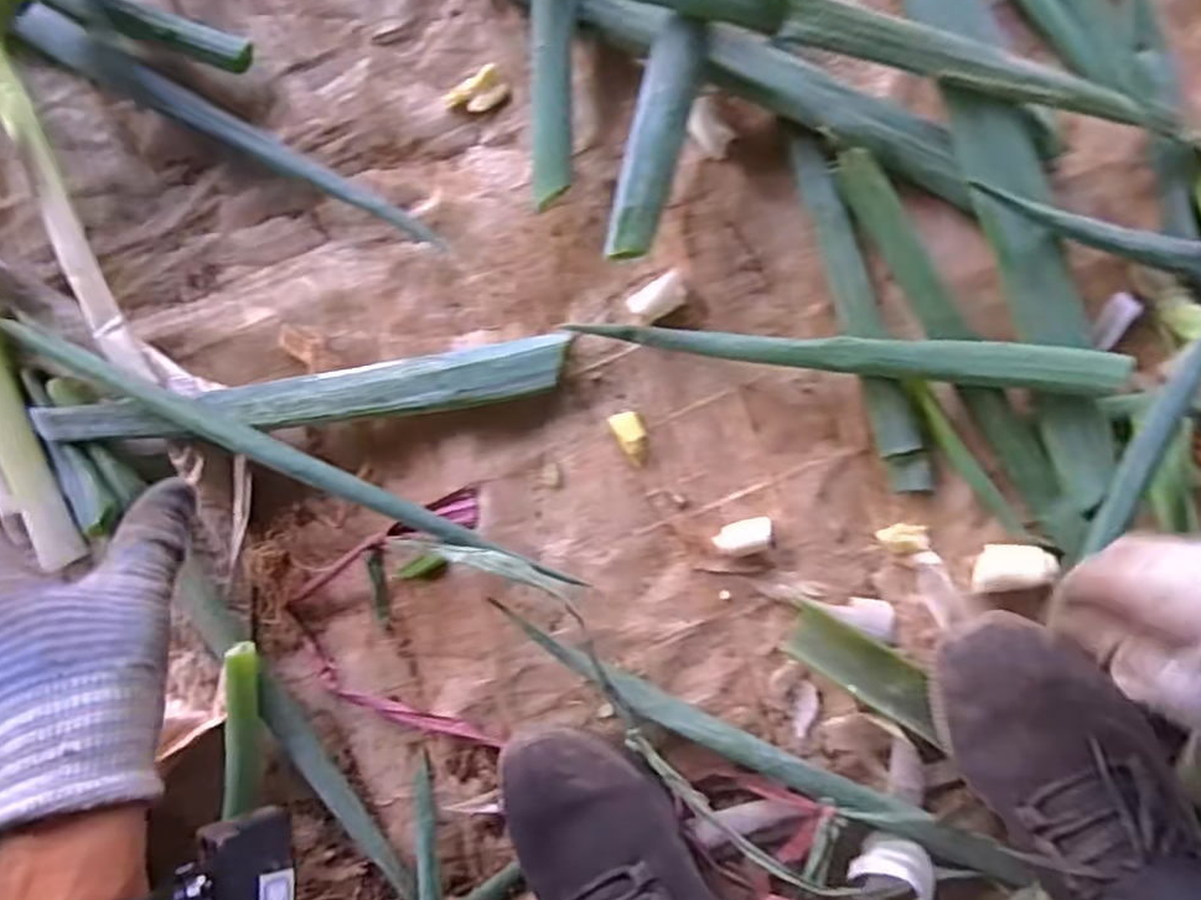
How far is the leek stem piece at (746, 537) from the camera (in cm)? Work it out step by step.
Opposite edges: (711, 543), (774, 529)
True span ≈ 3.7 cm
Apparent span = √((774 - 711)² + (543 - 529)²) = 65 px
Focal length ≈ 770 px
Distance = focal length · true span / apparent span = 770 · 3.7 / 65 = 43.8 cm
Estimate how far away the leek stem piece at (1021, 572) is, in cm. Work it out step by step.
Opposite edges: (971, 570), (1060, 565)
True span ≈ 4.9 cm
Apparent span = √((1060 - 971)² + (570 - 565)²) = 89 px
Distance = focal length · true span / apparent span = 770 · 4.9 / 89 = 42.4 cm
